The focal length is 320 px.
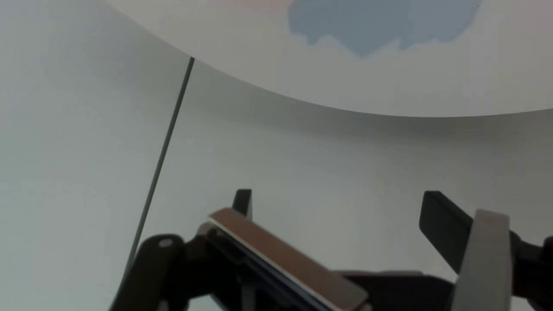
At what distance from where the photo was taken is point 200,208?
0.646 meters

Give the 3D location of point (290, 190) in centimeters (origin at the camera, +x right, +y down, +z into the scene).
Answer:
(2.5, 7.0, 66.7)

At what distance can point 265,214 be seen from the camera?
2.133 ft

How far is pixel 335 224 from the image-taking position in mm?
653

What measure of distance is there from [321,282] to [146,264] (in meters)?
0.051

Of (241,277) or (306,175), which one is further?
(306,175)

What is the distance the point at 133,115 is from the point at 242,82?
24.7 cm

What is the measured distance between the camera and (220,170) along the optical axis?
0.669 meters

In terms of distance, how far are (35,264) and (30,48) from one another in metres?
0.469

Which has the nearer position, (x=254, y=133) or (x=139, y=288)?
(x=139, y=288)

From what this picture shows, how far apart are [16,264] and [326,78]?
2.151 feet

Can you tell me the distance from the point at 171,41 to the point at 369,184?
474 mm

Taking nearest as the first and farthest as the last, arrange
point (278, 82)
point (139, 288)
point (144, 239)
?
point (139, 288)
point (278, 82)
point (144, 239)

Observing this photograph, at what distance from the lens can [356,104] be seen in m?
0.485

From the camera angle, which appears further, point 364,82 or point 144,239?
point 144,239

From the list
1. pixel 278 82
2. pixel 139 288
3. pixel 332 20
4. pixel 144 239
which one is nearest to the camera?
pixel 139 288

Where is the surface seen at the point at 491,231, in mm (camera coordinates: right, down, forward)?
(80, 28, 120)

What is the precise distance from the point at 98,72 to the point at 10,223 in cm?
34.9

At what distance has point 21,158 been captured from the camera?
0.642 metres

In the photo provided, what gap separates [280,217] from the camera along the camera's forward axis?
2.133ft

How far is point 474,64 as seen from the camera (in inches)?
15.40

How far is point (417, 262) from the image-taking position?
639mm

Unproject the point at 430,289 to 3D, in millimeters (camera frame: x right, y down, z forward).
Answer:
(42, 37, 88)
